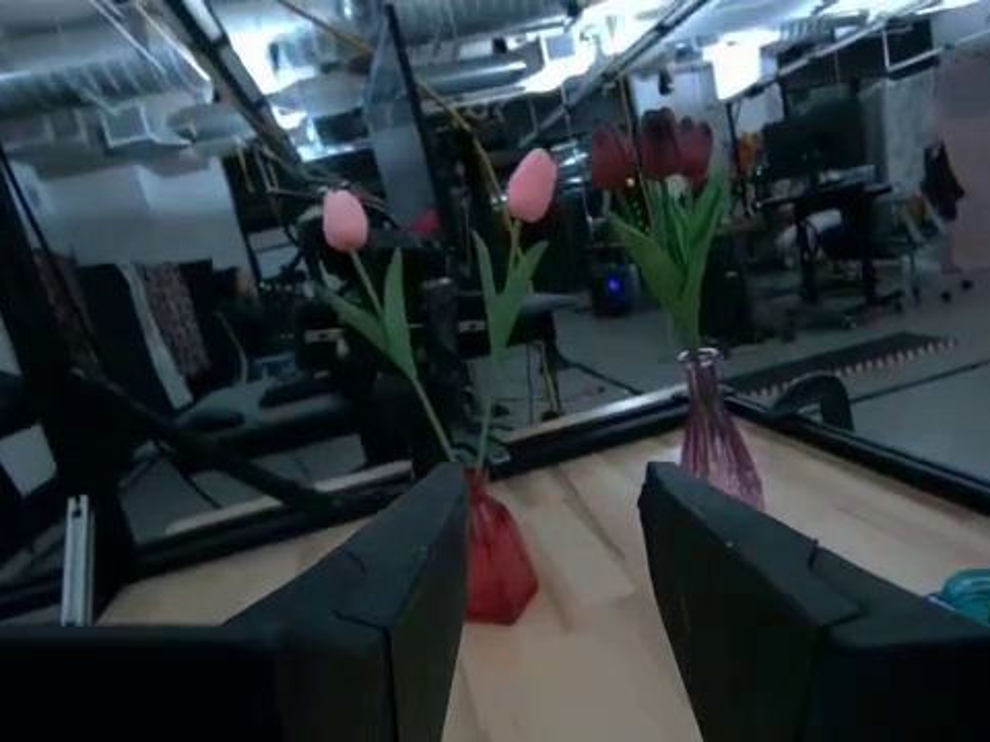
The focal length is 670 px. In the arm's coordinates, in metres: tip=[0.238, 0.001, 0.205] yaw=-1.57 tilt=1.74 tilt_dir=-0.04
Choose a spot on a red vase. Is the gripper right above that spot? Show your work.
Red vase: at (504, 584)
Where the gripper would land: below the picture
Offset right in the picture ≈ -0.056 m
Offset up in the picture ≈ 0.350 m
Picture right, in the arm's axes = (cos(yaw), sin(yaw)) = (cos(-1.57), sin(-1.57)) = (0.001, -1.000)
Picture up, in the arm's axes = (-sin(yaw), cos(yaw)) = (1.000, 0.001)
Move = offset right × picture right + offset up × picture up = -0.056 × (0.001, -1.000) + 0.350 × (1.000, 0.001) = (0.350, 0.056) m
Target = tip + move = (0.238, 0.001) + (0.350, 0.056) = (0.588, 0.057) m
Distance to move = √(0.350² + 0.056²) = 0.354 m
Lined up (within 0.02 m)? 0.354 ≥ 0.02, so no
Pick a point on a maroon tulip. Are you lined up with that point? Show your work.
Maroon tulip: at (654, 141)
Where the gripper would land: below the picture
Offset right in the picture ≈ 0.116 m
Offset up in the picture ≈ 0.371 m
Picture right, in the arm's axes = (cos(yaw), sin(yaw)) = (cos(-1.57), sin(-1.57)) = (0.001, -1.000)
Picture up, in the arm's axes = (-sin(yaw), cos(yaw)) = (1.000, 0.001)
Move = offset right × picture right + offset up × picture up = 0.116 × (0.001, -1.000) + 0.371 × (1.000, 0.001) = (0.371, -0.116) m
Target = tip + move = (0.238, 0.001) + (0.371, -0.116) = (0.609, -0.115) m
Distance to move = √(0.371² + (-0.116)²) = 0.389 m
Lined up (within 0.02 m)? 0.389 ≥ 0.02, so no
